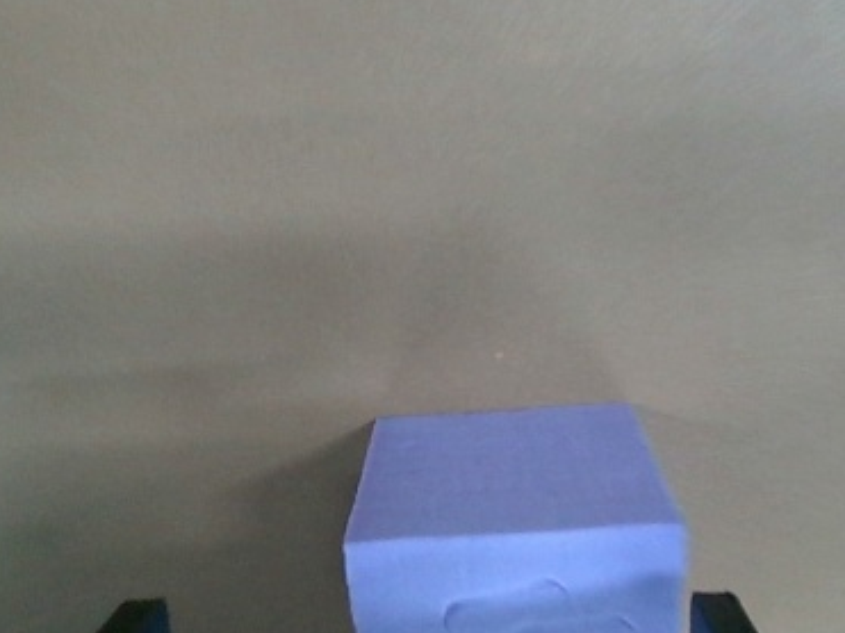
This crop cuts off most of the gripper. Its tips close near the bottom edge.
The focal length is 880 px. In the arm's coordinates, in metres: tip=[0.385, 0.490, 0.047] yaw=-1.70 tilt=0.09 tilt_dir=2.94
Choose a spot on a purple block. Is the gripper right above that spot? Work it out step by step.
Purple block: at (522, 606)
Spot straight below the gripper: (432, 611)
Offset right in the picture ~ 0.016 m
Offset up in the picture ~ 0.008 m
Picture right, in the arm's axes = (cos(yaw), sin(yaw)) = (cos(-1.70), sin(-1.70)) = (-0.129, -0.992)
Picture up, in the arm's axes = (-sin(yaw), cos(yaw)) = (0.992, -0.129)
Move = offset right * picture right + offset up * picture up = 0.016 * (-0.129, -0.992) + 0.008 * (0.992, -0.129) = (0.006, -0.017) m
Target = tip + move = (0.385, 0.490) + (0.006, -0.017) = (0.391, 0.473) m
Distance to move = sqrt(0.006**2 + (-0.017)**2) = 0.018 m
Lined up (within 0.02 m)? 0.018 < 0.02, so yes
